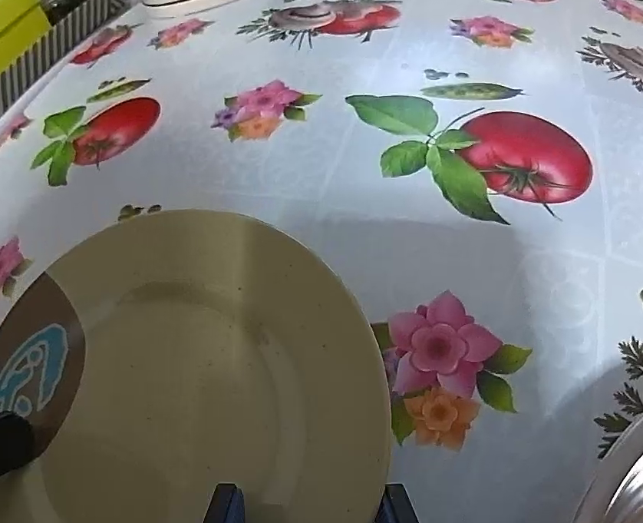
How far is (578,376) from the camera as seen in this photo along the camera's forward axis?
0.477 feet

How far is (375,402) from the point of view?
0.397ft

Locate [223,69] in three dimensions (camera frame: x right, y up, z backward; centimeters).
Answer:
(-6.4, 13.5, -30.2)

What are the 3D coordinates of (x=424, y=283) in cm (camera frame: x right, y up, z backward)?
(3.9, -0.7, -17.7)

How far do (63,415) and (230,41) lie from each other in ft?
0.97

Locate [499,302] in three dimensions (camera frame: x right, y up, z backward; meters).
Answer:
(0.066, -0.013, -0.167)

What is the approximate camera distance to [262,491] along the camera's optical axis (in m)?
0.12

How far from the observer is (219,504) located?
0.325 feet

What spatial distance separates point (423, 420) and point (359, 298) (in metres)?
0.05

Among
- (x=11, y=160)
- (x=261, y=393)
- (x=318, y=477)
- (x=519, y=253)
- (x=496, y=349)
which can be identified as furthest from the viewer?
(x=11, y=160)

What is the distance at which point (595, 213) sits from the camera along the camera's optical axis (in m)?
0.19

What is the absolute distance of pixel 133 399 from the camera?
0.14m

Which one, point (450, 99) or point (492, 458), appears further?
point (450, 99)

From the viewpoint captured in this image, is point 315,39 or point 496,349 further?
point 315,39

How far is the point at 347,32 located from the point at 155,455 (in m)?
0.29

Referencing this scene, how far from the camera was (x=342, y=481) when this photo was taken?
4.41 inches

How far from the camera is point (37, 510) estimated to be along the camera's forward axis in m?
0.12

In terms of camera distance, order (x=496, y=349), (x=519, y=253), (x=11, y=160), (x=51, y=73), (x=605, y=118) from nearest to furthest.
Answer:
(x=496, y=349) → (x=519, y=253) → (x=605, y=118) → (x=11, y=160) → (x=51, y=73)

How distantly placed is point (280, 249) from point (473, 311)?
0.07 metres

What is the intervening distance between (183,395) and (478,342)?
0.337 feet

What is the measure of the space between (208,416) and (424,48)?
25.8 cm

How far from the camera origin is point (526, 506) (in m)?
0.12

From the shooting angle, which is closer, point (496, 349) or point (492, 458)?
point (492, 458)
